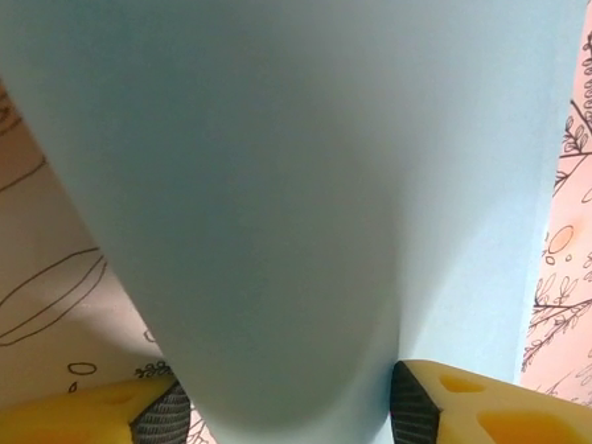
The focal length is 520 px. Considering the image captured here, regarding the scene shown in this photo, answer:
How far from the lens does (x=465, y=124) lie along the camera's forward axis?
0.290 feet

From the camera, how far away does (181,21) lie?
0.06 m

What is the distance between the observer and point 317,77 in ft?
0.22

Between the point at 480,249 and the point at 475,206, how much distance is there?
15 mm

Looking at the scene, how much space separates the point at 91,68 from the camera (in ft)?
0.18

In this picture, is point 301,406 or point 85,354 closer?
point 85,354

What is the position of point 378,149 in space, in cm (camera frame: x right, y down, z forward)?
(1.3, -1.1, 7.9)

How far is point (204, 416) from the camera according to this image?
97 mm

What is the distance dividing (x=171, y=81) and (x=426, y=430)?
6.0 centimetres

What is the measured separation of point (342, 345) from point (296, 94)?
4.9cm

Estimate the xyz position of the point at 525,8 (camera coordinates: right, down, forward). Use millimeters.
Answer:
(37, -35, 83)

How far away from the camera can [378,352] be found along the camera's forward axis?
0.10 meters

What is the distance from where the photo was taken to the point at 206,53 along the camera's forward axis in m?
0.06

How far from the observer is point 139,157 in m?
0.06

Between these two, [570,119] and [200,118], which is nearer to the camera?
[200,118]

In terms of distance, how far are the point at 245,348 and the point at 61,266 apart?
0.03 metres

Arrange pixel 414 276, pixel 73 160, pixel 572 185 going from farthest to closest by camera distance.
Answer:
pixel 572 185 > pixel 414 276 > pixel 73 160

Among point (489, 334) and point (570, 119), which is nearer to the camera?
point (570, 119)

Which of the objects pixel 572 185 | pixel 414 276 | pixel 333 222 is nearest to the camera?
pixel 333 222

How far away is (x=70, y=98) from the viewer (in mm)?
55

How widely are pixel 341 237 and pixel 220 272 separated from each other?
0.068ft

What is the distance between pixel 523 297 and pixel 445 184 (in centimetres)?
6.8

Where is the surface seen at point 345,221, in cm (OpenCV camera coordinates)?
(0.8, 0.0, 8.3)
